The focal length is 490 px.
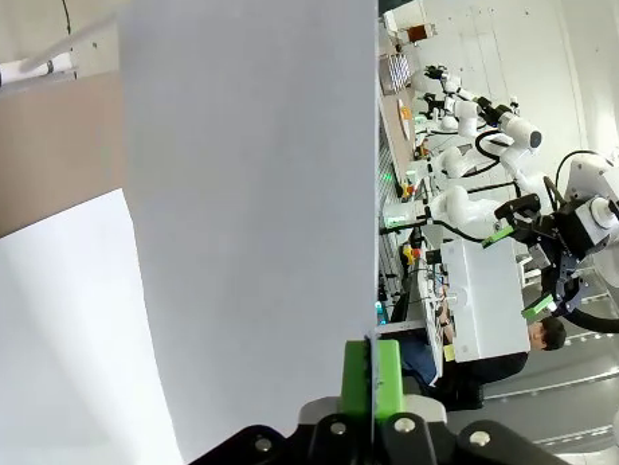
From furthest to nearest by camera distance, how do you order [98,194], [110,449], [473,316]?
[473,316], [98,194], [110,449]

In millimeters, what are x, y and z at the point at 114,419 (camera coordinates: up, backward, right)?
(-133, -309, -140)

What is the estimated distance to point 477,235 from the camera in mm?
2222

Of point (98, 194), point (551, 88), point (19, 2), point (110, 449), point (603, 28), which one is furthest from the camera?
point (551, 88)

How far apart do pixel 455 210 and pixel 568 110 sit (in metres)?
2.979

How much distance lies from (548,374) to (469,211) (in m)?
2.526

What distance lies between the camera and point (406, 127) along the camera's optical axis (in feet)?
8.105

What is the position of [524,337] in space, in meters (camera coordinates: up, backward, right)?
(-0.507, -2.099, 1.006)

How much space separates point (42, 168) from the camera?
0.952 ft

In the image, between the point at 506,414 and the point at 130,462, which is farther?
the point at 506,414

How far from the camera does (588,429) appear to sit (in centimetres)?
318.8

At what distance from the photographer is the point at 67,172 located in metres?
0.312

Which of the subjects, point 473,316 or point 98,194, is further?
point 473,316

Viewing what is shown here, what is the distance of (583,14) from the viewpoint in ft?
11.536

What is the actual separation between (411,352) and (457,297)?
456 mm

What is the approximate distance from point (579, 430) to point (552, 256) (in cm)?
360.7

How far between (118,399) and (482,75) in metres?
4.706

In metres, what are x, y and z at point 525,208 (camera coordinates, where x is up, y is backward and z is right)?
(0.028, -0.549, 0.262)

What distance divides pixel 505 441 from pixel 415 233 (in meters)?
2.340

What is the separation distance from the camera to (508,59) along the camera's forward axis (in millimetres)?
4232

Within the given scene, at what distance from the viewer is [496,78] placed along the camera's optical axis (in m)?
4.321

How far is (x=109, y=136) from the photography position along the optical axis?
36.1cm
